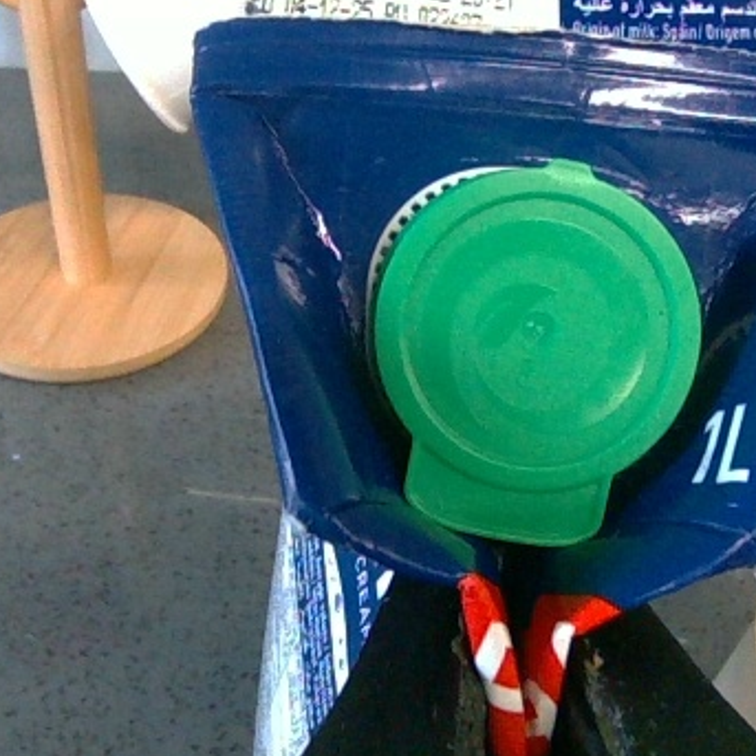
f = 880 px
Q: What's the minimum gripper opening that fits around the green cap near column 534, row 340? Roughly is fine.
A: About 3 cm, judging by the image.
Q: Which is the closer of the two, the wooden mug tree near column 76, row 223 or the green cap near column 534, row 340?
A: The green cap.
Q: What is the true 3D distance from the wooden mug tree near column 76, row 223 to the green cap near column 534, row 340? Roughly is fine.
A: 34 cm or so.
